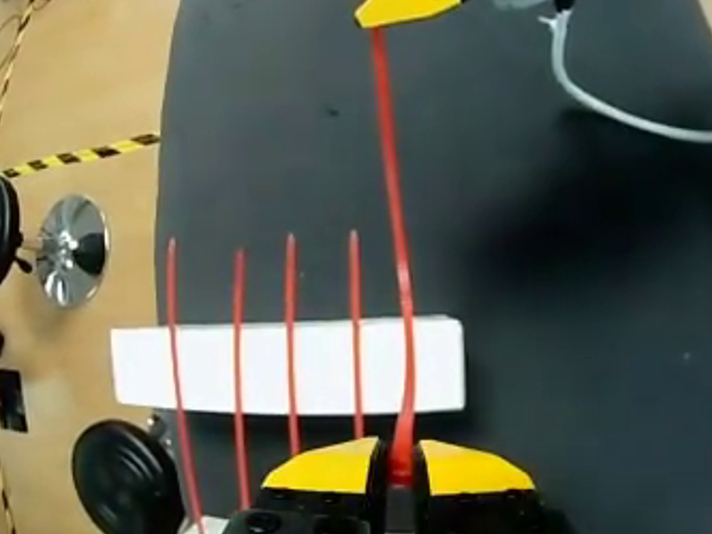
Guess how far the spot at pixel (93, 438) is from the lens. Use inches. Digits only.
32.9
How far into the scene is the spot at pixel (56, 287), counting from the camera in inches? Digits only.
52.5
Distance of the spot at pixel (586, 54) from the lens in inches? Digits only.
16.1
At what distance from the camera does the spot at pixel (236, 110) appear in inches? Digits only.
17.9
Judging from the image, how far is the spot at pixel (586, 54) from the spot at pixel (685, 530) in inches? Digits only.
22.0
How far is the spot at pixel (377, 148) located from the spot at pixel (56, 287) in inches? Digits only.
55.6
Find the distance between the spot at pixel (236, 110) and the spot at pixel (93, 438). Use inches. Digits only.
32.0
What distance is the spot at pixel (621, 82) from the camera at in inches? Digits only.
15.8
